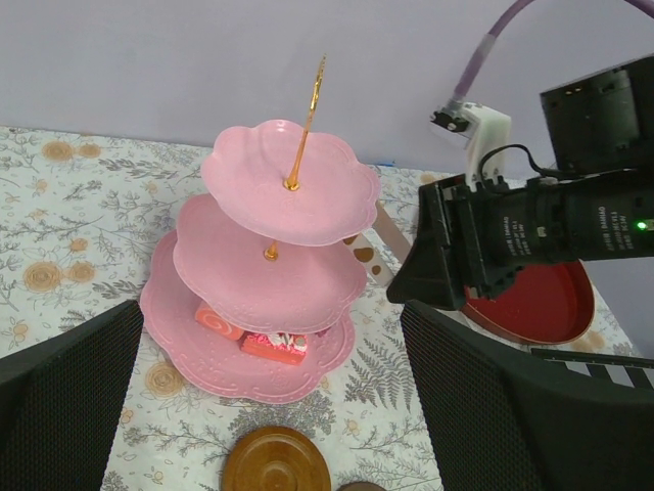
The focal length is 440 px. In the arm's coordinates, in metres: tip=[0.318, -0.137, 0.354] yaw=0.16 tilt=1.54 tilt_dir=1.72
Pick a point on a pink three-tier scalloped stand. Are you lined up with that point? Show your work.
Pink three-tier scalloped stand: pixel (284, 256)
Spot straight below the gripper: (174, 487)
Offset right in the picture ≈ 0.074 m
Offset up in the picture ≈ 0.205 m
Picture right, in the arm's axes = (cos(yaw), sin(yaw)) = (cos(0.16), sin(0.16)) = (0.987, 0.159)
Picture up, in the arm's axes = (-sin(yaw), cos(yaw)) = (-0.159, 0.987)
Move = offset right * picture right + offset up * picture up = 0.074 * (0.987, 0.159) + 0.205 * (-0.159, 0.987) = (0.040, 0.214) m
New position = tip + move = (0.318, -0.137) + (0.040, 0.214) = (0.358, 0.077) m
Distance to move = sqrt(0.040^2 + 0.214^2) = 0.218 m
Lined up (within 0.02 m)? 0.218 >= 0.02, so no
